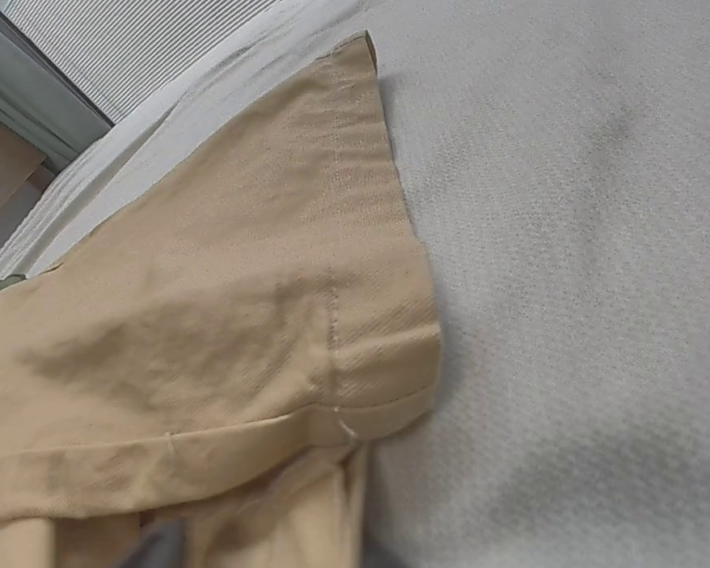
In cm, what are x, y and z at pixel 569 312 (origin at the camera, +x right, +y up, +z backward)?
(4.6, -0.6, -8.7)

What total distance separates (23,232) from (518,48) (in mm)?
1088

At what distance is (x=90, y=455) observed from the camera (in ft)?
0.262

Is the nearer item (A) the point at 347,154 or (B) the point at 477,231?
(B) the point at 477,231

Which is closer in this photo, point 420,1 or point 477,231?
point 477,231

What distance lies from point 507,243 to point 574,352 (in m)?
0.036

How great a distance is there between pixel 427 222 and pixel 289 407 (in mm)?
74

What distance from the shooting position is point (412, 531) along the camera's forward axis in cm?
7.3

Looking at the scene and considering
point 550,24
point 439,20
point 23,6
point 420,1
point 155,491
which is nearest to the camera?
point 155,491

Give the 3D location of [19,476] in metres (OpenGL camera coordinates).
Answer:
(-0.082, -0.049, -0.077)

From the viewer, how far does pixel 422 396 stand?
8.3 centimetres

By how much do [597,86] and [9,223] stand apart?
1.433 meters

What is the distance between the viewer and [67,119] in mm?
1045

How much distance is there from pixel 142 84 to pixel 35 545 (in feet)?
4.400

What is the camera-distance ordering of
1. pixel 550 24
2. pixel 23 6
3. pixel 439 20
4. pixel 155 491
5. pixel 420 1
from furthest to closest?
pixel 23 6 > pixel 420 1 > pixel 439 20 > pixel 550 24 > pixel 155 491

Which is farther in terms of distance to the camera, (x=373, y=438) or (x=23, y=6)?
(x=23, y=6)

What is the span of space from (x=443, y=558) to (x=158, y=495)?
0.198ft

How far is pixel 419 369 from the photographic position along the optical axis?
82 mm

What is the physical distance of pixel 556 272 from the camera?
0.312 ft

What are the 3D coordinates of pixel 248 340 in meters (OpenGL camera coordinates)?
(-0.023, -0.012, -0.087)

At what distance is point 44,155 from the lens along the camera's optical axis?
112.2 centimetres

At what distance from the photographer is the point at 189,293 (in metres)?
0.091

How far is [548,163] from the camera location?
118 mm
